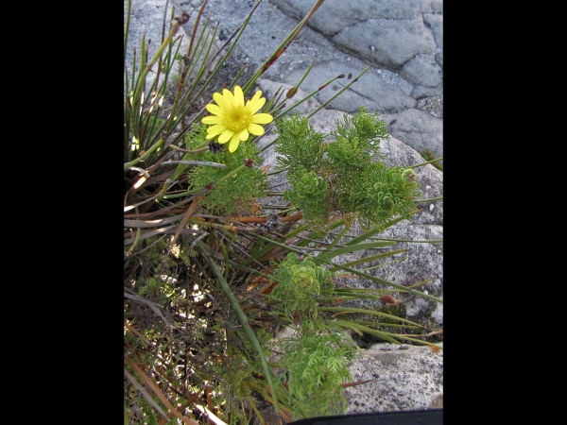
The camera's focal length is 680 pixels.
the dry grass blade seen at (185, 219) measured width: 0.3 centimetres
the yellow flower seen at (235, 117) grip opening: 4.4 centimetres
distance from camera to the dry grass blade seen at (185, 219): 53.0 centimetres
distance from camera to the yellow flower seen at (235, 117): 47.4 centimetres
